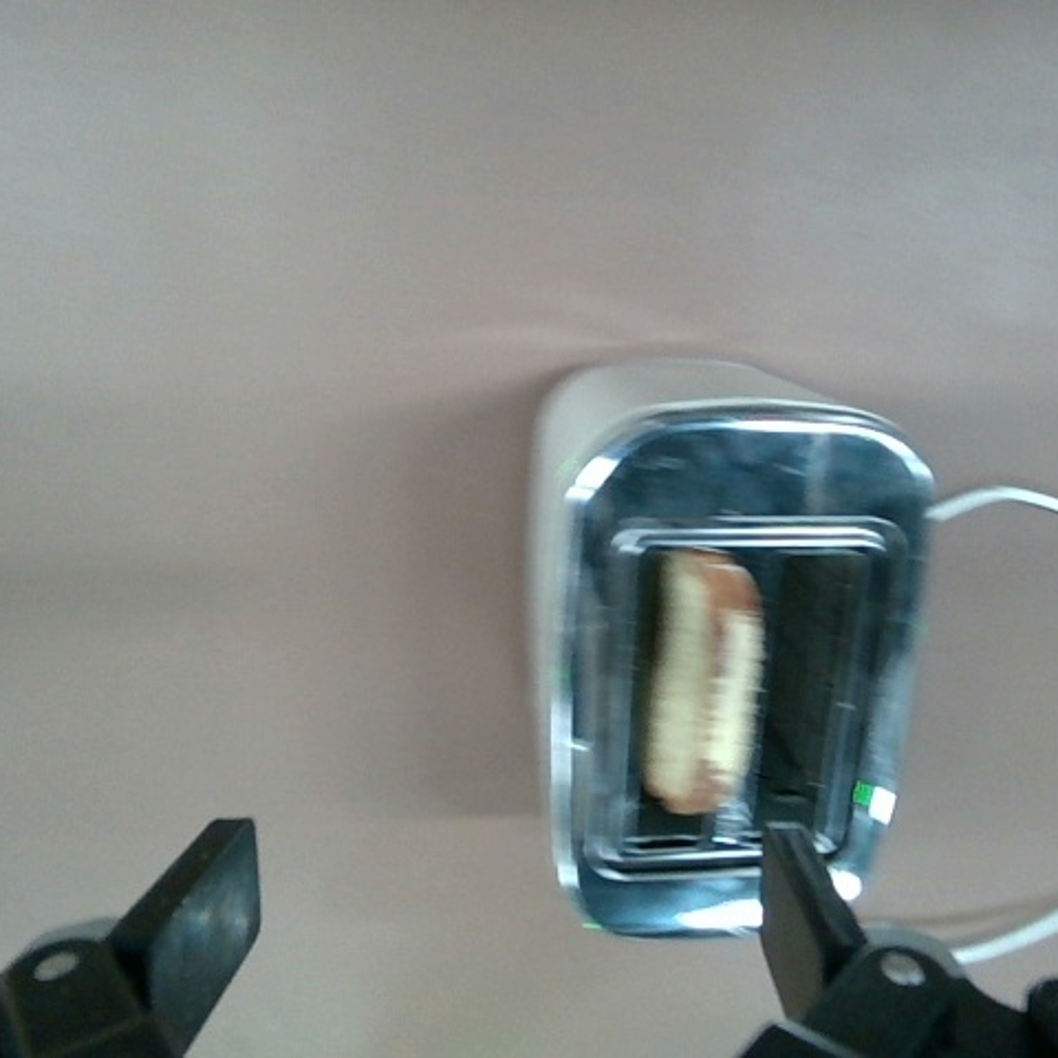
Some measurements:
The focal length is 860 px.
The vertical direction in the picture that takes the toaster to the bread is down.
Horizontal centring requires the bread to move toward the left.
